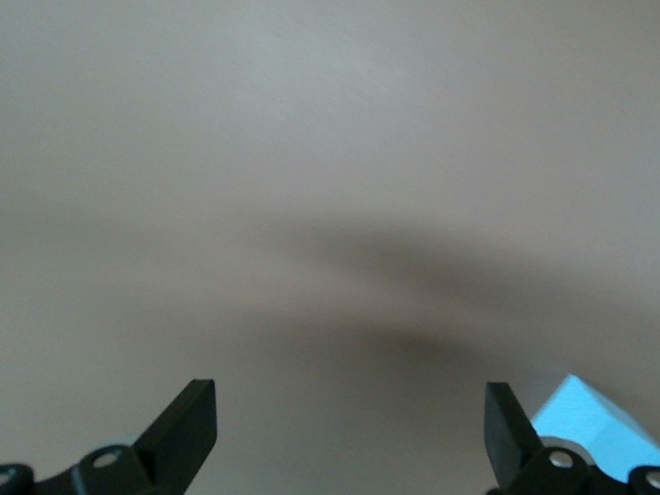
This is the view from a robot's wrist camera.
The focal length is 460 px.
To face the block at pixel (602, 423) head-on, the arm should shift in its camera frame down.
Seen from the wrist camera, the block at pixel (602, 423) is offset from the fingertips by 18.0 centimetres right.
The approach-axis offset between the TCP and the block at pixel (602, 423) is 17.4 centimetres.
